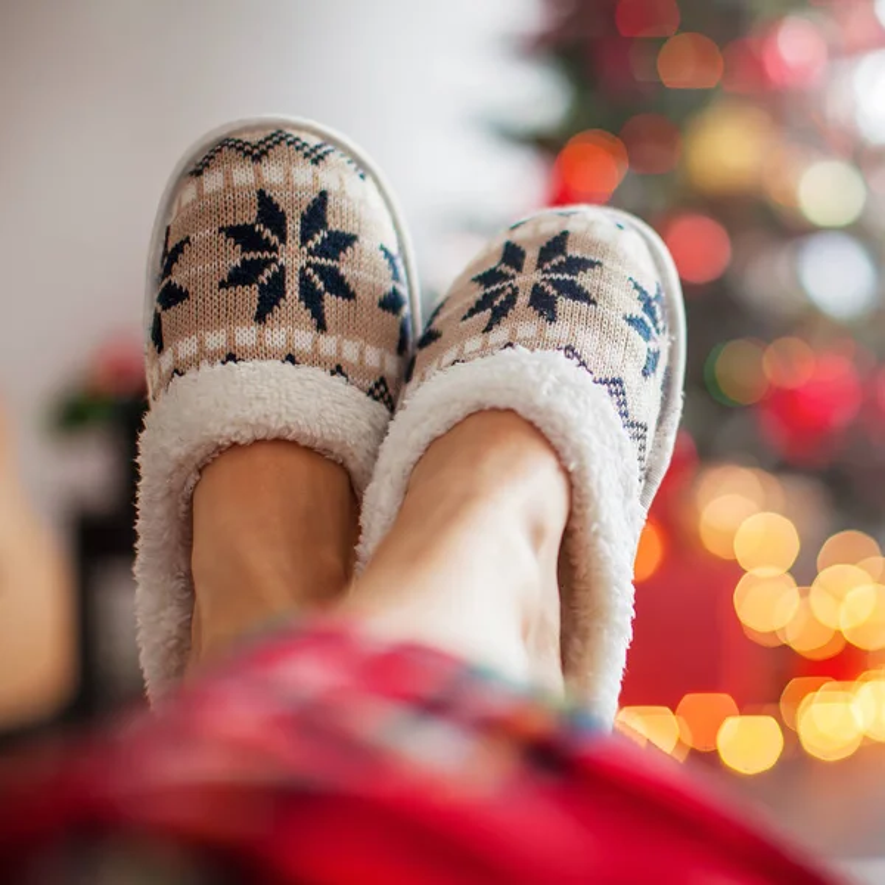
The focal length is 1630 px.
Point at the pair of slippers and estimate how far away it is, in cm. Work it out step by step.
Location: (388, 379)
Endpoints: (149, 300), (671, 437)
Size in the image = √((671 − 149)² + (437 − 300)²) = 540 px
Real size ≈ 20.2 cm
Depth = focal length × real size / size in the image = 1630 × 20.2 / 540 = 61.0 cm
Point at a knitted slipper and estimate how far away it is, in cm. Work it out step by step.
Location: (260, 335)
Endpoints: (149, 693), (326, 132)
Size in the image = √((326 − 149)² + (693 − 132)²) = 588 px
Real size ≈ 22.4 cm
Depth = focal length × real size / size in the image = 1630 × 22.4 / 588 = 62.1 cm
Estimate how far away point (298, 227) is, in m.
0.63
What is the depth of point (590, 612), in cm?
53.4
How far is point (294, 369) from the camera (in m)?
0.60
